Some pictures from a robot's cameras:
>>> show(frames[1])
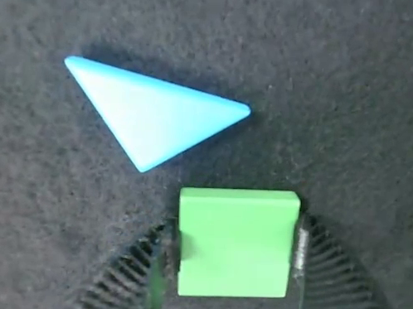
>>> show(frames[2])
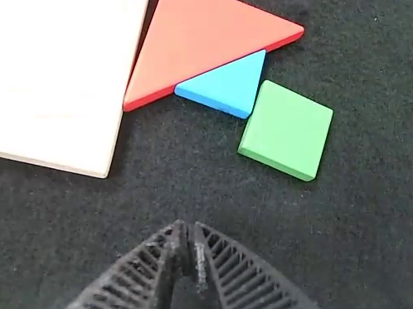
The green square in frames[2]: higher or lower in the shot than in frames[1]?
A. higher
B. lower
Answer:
A
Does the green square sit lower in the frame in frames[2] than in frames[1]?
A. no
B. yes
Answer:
A
